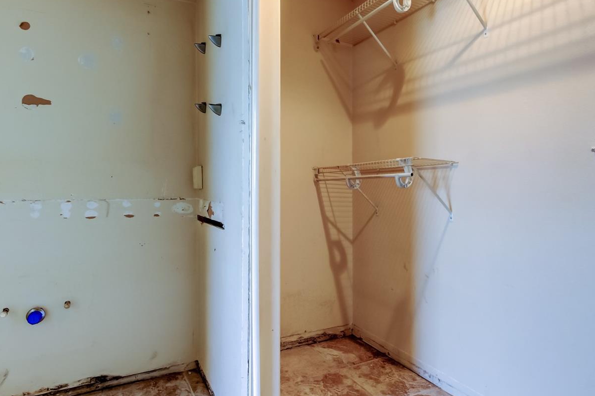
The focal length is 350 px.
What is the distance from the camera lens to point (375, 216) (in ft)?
7.58

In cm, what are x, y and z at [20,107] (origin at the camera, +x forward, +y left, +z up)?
(165, 132, 43)

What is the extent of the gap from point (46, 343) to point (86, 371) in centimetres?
24

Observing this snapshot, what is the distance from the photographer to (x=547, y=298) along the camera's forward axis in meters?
1.40

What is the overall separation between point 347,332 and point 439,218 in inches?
45.6

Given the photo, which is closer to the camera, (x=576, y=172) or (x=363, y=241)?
(x=576, y=172)

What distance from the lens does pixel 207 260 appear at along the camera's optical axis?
1.81 m

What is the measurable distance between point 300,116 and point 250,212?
4.10 ft

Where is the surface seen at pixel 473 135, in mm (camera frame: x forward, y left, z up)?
(1659, -850, 305)

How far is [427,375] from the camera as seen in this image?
1.93m

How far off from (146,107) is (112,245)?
75cm

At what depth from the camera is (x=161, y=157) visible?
1925 millimetres

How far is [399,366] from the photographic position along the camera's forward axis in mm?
2083

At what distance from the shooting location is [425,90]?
190cm

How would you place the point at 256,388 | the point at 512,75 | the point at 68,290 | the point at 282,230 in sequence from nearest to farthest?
the point at 256,388 < the point at 512,75 < the point at 68,290 < the point at 282,230

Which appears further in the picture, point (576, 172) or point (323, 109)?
point (323, 109)

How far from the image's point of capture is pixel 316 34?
7.65 ft

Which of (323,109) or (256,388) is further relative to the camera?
(323,109)

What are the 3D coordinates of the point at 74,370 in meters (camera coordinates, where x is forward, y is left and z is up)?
(1.78, 1.10, -0.85)

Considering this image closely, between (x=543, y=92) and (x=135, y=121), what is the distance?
1932mm

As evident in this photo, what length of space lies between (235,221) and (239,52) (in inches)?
25.5

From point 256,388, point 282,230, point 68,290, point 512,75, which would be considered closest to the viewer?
point 256,388

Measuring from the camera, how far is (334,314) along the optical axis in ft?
8.18
